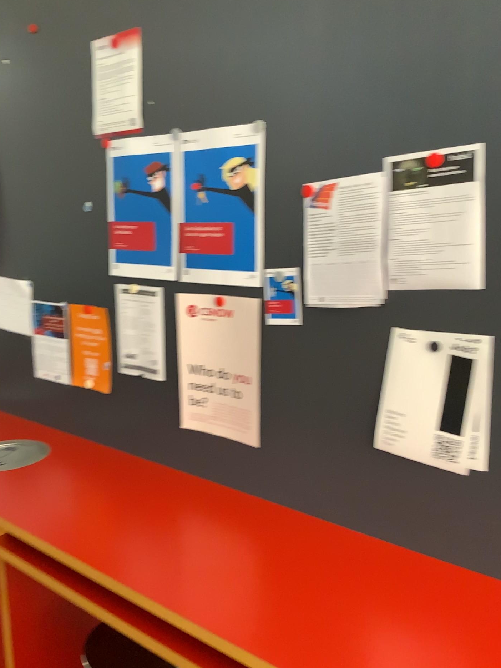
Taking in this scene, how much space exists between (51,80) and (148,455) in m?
1.28

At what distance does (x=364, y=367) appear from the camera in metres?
1.37

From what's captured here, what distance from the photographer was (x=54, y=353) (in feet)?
6.88

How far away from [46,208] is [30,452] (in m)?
0.84

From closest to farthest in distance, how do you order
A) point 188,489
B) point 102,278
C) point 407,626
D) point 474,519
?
point 407,626 < point 474,519 < point 188,489 < point 102,278

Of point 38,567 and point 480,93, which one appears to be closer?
point 480,93

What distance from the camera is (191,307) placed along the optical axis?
1.67m

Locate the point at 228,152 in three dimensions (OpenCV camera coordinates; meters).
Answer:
(-0.06, -0.48, 1.51)

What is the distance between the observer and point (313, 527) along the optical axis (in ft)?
4.84

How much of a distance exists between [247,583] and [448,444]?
53cm

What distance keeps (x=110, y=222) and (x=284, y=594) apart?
3.93ft

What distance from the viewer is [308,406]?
149 cm

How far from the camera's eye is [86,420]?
2.03 m

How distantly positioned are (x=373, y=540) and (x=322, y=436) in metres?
0.28

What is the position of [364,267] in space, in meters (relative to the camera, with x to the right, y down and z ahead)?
(0.26, -0.15, 1.32)

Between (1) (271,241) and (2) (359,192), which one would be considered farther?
(1) (271,241)

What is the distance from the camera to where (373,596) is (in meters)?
1.19

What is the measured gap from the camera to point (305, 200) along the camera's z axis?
140 centimetres

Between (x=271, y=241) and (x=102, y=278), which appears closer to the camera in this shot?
(x=271, y=241)

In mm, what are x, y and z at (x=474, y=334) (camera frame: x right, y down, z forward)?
(476, 1, 1213)

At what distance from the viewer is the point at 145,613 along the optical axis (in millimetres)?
1254

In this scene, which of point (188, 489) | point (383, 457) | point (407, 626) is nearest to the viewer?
point (407, 626)

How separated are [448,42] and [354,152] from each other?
286mm
